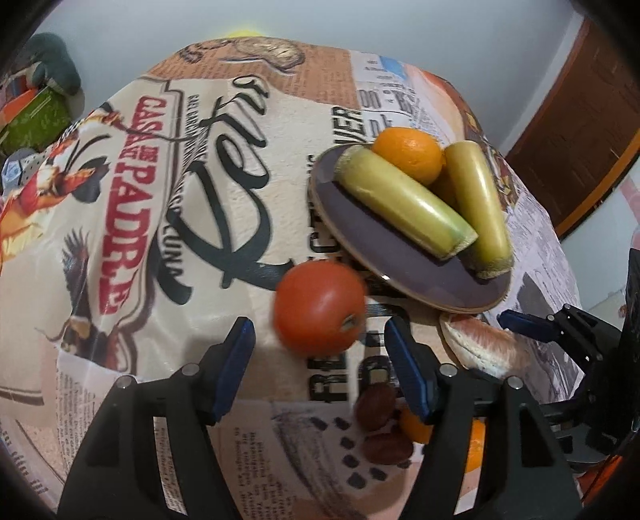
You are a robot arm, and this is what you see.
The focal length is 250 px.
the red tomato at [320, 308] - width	4 cm
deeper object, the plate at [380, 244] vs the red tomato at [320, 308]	the plate
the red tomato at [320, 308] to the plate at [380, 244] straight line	8 cm
